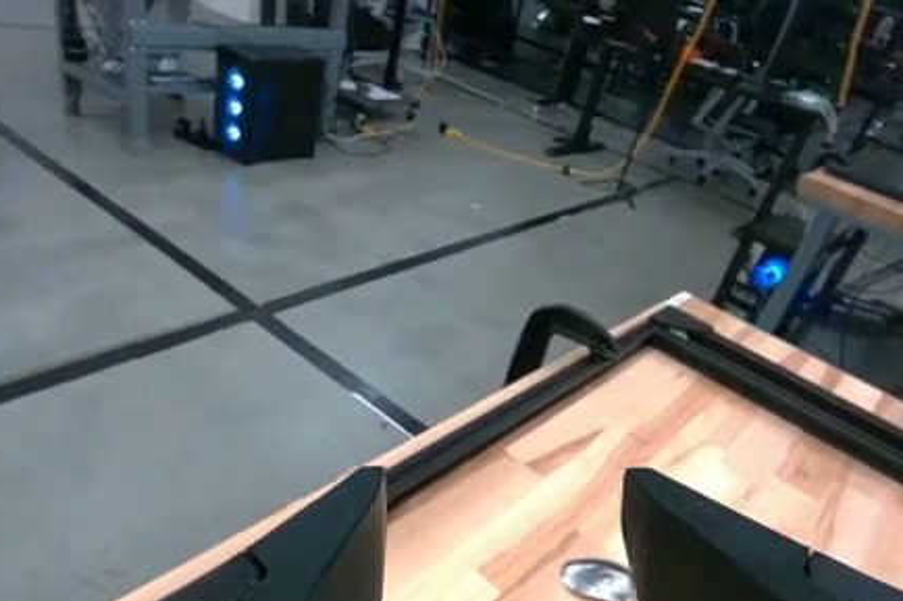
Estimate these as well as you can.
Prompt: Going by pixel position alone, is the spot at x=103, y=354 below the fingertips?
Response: no

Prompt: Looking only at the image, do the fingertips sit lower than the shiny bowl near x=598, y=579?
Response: no

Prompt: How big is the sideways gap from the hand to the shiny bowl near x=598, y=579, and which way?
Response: right 3.7 inches

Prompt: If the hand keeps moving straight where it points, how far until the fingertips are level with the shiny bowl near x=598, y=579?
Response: 11.3 inches

